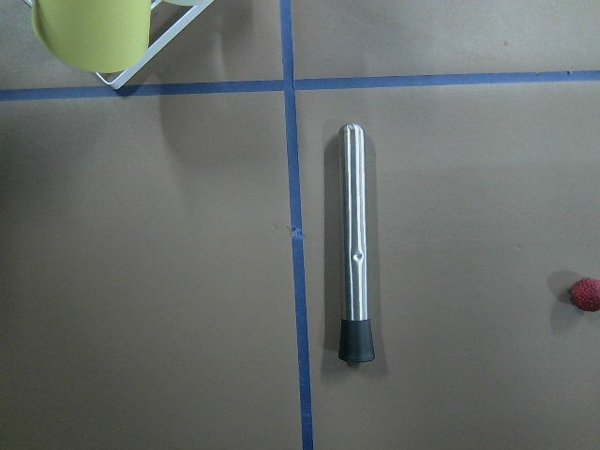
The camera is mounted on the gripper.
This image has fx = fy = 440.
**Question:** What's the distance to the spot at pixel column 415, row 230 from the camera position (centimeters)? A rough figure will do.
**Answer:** 40 centimeters

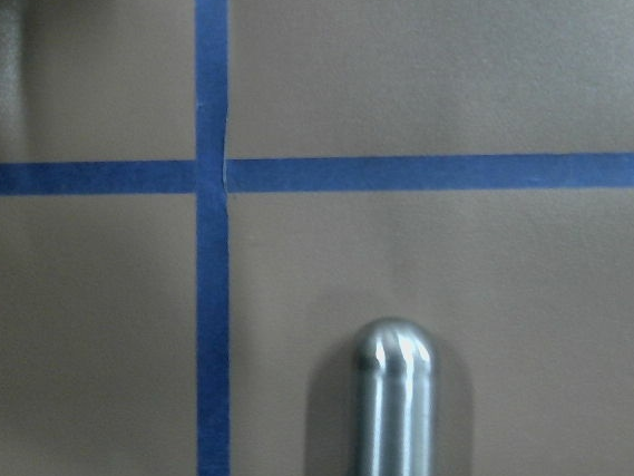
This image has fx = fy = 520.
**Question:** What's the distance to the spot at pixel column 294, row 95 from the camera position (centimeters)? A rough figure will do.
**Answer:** 15 centimeters

